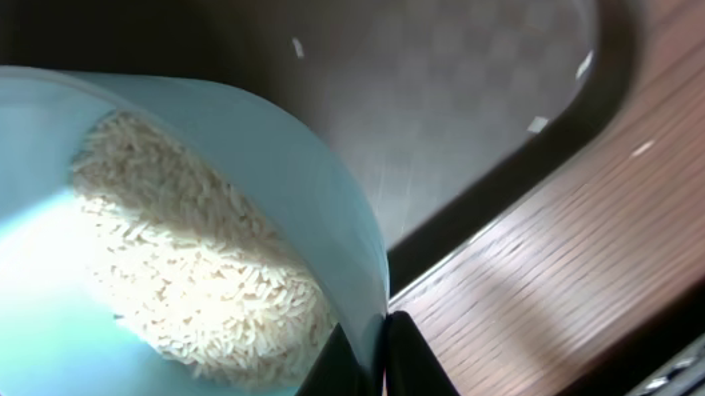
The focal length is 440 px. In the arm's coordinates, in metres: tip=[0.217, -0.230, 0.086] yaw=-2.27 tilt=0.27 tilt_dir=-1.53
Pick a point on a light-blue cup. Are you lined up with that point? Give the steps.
Light-blue cup: at (71, 370)
Going straight down, the gripper lands at: (329, 197)
Offset right in the image ≈ -0.080 m
Offset up in the image ≈ -0.028 m
Image right, in the arm's axes = (cos(yaw), sin(yaw)) = (cos(-2.27), sin(-2.27)) = (-0.644, -0.765)
Image up, in the arm's axes = (-sin(yaw), cos(yaw)) = (0.765, -0.644)
Move = offset right × image right + offset up × image up = -0.080 × (-0.644, -0.765) + (-0.028) × (0.765, -0.644) = (0.030, 0.079) m
Target = tip + move = (0.217, -0.230) + (0.030, 0.079) = (0.247, -0.151) m
Length of the move = √(0.030² + 0.079²) = 0.085 m
Lined up (within 0.02 m)? 0.085 ≥ 0.02, so no
